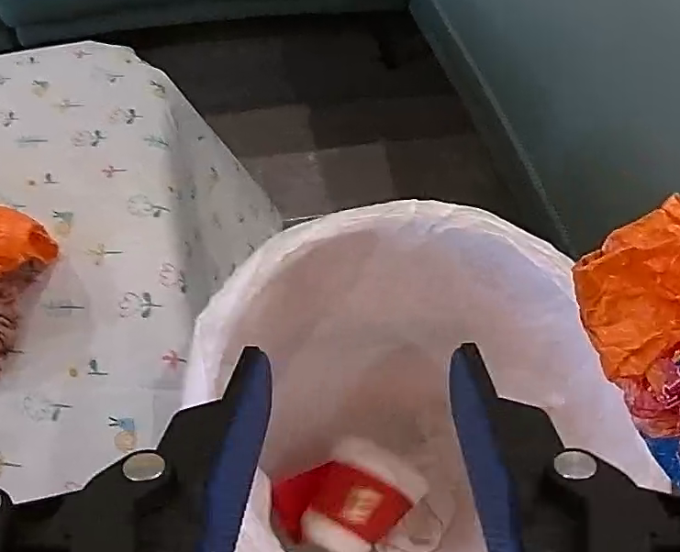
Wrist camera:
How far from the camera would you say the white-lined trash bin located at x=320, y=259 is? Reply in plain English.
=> About 30.8 cm.
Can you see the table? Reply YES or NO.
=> YES
